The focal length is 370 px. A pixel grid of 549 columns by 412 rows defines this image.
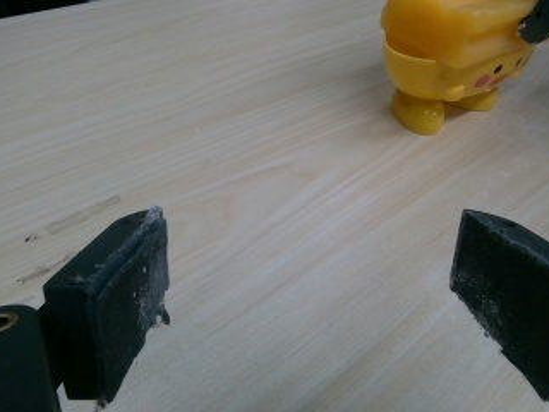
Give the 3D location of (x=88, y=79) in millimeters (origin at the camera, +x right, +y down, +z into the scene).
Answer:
(-153, -104, 306)

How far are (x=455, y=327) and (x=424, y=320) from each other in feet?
0.046

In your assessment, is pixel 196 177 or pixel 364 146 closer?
pixel 196 177

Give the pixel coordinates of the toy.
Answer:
[452,66]

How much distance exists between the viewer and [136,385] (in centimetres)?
15.2

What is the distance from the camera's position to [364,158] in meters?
0.248

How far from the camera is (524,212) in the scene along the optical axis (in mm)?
219

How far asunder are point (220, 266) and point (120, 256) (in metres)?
0.118

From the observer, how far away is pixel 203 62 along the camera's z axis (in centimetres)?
33.1

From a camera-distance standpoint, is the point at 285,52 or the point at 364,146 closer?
the point at 364,146

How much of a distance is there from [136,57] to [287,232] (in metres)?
0.236

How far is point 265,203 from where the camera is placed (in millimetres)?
219

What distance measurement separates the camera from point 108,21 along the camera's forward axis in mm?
385

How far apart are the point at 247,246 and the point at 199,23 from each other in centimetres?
29.1

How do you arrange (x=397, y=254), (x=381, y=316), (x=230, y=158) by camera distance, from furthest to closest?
(x=230, y=158), (x=397, y=254), (x=381, y=316)

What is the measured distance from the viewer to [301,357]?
16.0 centimetres

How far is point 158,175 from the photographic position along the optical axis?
23.3 centimetres

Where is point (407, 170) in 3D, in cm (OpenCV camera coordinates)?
(8.6, -2.3, 24.1)
